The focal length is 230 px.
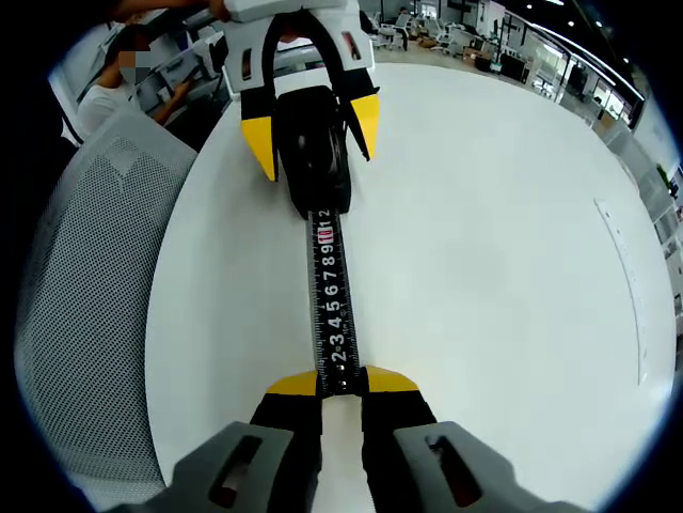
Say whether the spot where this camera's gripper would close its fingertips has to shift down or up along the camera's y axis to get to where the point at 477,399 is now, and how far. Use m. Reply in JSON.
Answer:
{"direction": "down", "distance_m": 0.025}

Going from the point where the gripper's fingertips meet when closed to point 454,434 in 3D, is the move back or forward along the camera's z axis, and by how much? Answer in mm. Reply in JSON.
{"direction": "back", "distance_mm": 78}

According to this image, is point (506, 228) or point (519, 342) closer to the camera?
point (519, 342)

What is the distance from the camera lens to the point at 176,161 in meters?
0.23

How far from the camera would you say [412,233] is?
160mm

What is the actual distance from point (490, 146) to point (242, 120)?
0.26 metres

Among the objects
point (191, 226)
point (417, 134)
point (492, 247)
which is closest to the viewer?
point (492, 247)

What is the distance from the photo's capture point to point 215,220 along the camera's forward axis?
0.18 metres

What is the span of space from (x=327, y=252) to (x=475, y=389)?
134 millimetres

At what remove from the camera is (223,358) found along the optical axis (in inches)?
5.19

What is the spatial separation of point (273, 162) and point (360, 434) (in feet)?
0.60

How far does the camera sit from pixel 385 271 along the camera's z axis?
0.15m

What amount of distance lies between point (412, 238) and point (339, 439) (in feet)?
0.47

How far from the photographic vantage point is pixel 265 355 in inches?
5.20

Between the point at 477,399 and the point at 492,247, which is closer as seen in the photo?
the point at 477,399

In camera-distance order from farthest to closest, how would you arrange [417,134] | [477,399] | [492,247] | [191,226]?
[417,134] > [191,226] > [492,247] > [477,399]

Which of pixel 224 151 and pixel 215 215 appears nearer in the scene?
pixel 215 215

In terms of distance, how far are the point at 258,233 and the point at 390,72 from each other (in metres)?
0.41

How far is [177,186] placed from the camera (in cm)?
23.0

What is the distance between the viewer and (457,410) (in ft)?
0.35

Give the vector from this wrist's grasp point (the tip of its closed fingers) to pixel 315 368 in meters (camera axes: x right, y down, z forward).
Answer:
(-0.023, 0.001, 0.001)

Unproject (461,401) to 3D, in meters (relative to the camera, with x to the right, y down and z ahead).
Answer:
(0.073, 0.086, 0.109)

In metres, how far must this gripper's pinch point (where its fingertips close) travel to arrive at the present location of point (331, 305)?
0.04

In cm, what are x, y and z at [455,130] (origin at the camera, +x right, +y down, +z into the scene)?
(13.3, -16.2, 21.6)

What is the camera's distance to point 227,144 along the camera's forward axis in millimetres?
241

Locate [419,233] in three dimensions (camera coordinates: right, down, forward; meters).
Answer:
(0.055, -0.023, 0.160)

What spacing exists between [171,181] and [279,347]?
0.881 ft
